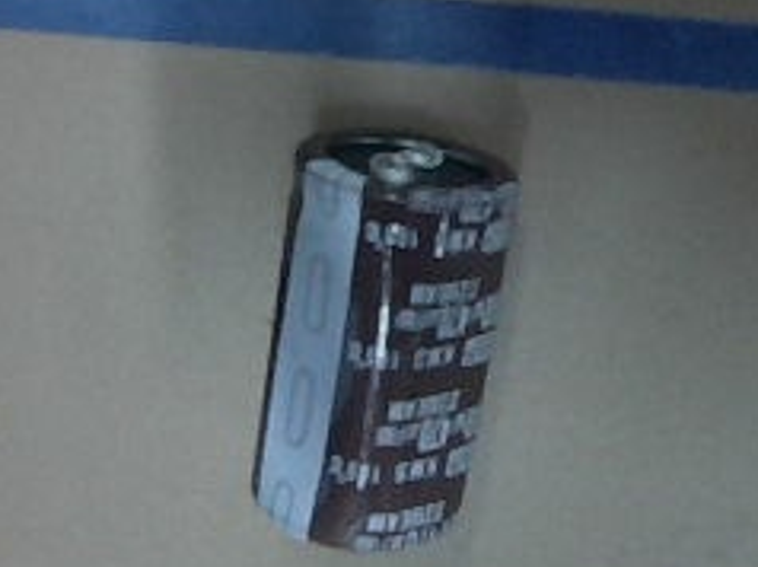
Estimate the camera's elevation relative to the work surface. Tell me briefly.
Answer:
The camera is at 20.4 centimeters.
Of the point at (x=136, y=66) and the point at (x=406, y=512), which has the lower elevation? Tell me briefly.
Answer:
It's the point at (x=136, y=66).
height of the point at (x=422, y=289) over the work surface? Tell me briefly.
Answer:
It's 2.9 centimeters up.
